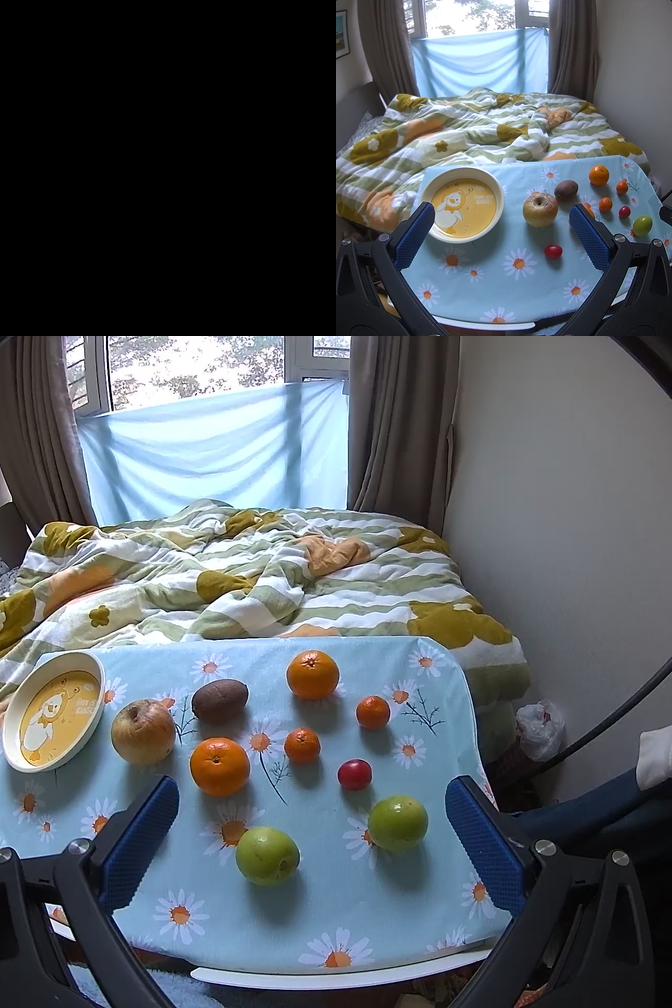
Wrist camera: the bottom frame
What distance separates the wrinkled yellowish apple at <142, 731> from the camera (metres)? 0.261 m
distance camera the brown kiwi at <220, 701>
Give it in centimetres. 32.5 cm
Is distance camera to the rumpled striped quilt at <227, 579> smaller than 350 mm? no
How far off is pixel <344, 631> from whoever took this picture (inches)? 26.7 in
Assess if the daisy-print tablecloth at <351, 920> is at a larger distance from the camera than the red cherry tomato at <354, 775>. no
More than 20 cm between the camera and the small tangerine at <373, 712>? yes
